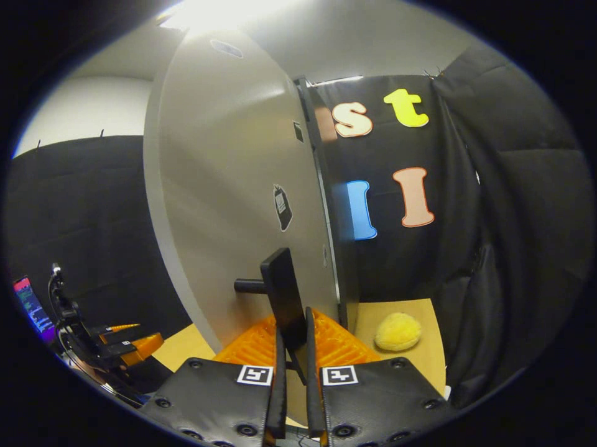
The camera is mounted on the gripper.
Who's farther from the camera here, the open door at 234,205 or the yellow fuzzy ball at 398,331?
the yellow fuzzy ball

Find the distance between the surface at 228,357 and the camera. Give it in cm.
about 7.4 cm

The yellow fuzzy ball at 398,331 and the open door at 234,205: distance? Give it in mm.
about 673 mm

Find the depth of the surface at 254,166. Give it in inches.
about 6.3 in

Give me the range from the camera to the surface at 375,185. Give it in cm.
about 85.8 cm

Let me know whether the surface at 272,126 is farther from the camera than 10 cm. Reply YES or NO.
YES

